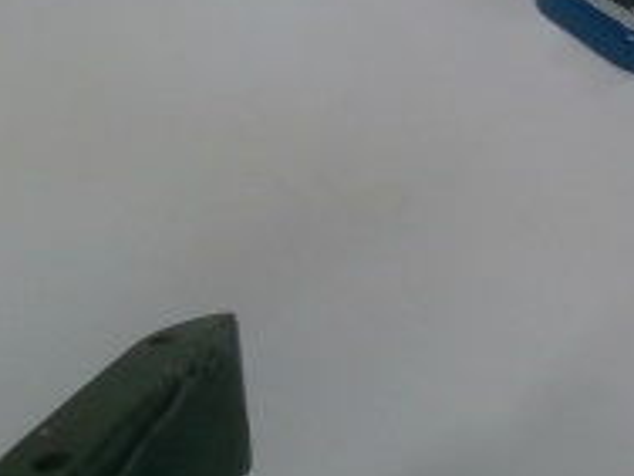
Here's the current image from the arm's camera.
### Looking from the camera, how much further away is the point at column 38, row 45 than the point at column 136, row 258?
About 0.057 m.

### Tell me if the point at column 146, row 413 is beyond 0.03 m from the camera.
Yes.

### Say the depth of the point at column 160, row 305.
About 0.173 m.

